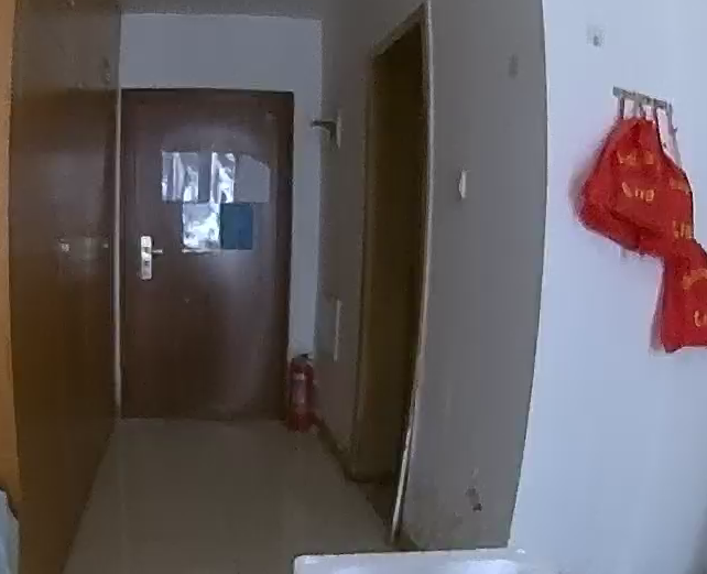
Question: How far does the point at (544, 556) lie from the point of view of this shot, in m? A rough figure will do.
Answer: roughly 1.69 metres

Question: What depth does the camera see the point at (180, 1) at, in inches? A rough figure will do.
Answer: roughly 144 inches

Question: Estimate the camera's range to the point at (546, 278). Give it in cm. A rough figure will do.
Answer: roughly 163 centimetres

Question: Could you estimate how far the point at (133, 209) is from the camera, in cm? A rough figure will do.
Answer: roughly 386 centimetres

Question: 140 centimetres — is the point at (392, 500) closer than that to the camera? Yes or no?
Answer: no

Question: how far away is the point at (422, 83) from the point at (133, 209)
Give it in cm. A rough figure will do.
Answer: roughly 204 centimetres

